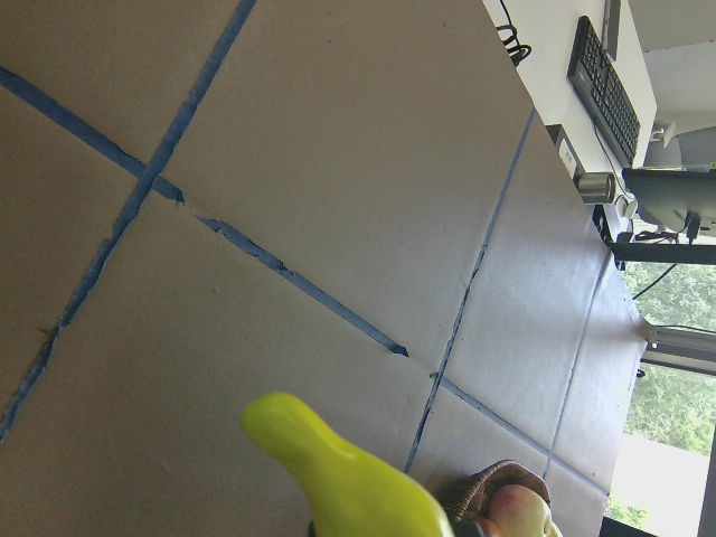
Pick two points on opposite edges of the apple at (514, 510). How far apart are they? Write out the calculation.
Physical size ≈ 8.1 cm
Endpoints: (488, 510), (549, 510)
Apparent size = 549 - 488 = 61 px
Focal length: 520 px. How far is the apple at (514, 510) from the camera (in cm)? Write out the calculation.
Distance = focal length × physical size / apparent size = 520 × 8.1 / 61 = 69.0 cm
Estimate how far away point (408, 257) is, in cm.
53.7
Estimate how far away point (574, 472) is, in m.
0.964
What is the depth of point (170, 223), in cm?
34.3
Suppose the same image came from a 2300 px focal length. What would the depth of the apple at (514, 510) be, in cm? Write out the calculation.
Distance = focal length × physical size / apparent size = 2300 × 8.1 / 61 = 305.4 cm
